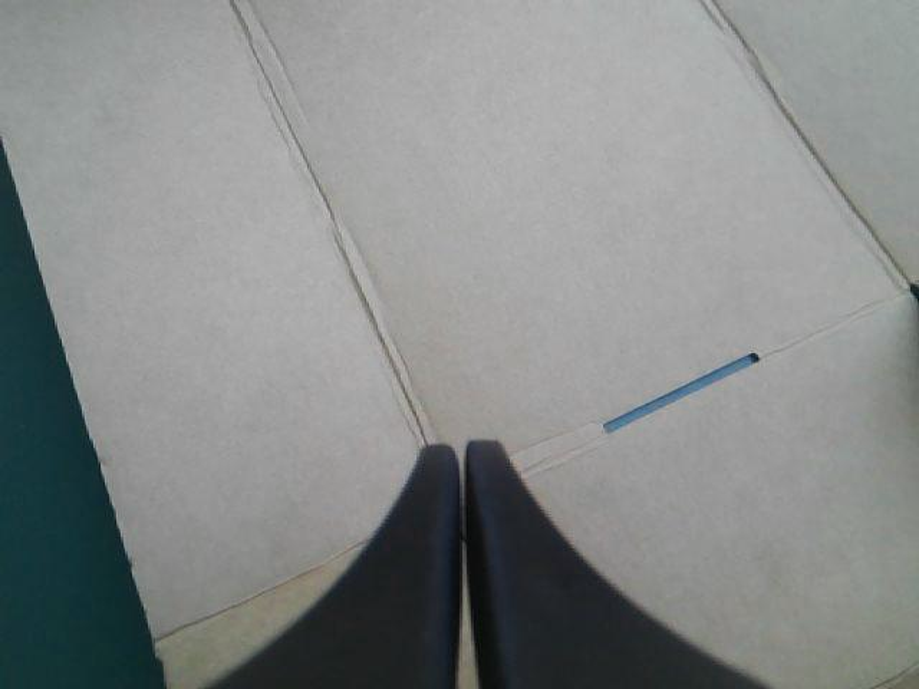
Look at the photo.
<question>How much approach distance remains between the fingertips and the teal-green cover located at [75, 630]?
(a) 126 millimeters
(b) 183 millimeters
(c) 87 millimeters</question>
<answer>(c) 87 millimeters</answer>
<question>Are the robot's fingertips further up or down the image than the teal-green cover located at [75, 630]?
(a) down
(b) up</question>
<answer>(b) up</answer>
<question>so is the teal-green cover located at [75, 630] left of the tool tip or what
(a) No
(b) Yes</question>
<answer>(b) Yes</answer>
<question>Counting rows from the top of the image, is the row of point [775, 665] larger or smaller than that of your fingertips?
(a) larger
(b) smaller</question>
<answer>(a) larger</answer>
